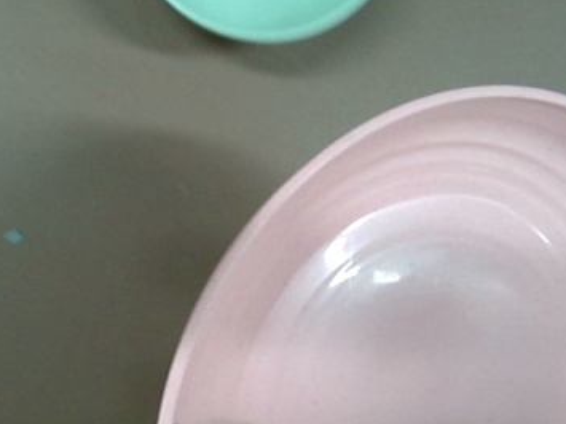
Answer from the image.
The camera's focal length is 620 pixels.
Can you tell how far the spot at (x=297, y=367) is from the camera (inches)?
The camera is 7 inches from the spot at (x=297, y=367).
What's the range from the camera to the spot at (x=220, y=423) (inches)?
It's 6 inches away.
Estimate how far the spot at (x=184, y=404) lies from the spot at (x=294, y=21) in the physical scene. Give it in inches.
Estimated: 9 inches.
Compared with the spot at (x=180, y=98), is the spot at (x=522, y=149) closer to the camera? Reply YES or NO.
YES
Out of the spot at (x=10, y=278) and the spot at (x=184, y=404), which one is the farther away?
Looks like the spot at (x=10, y=278).
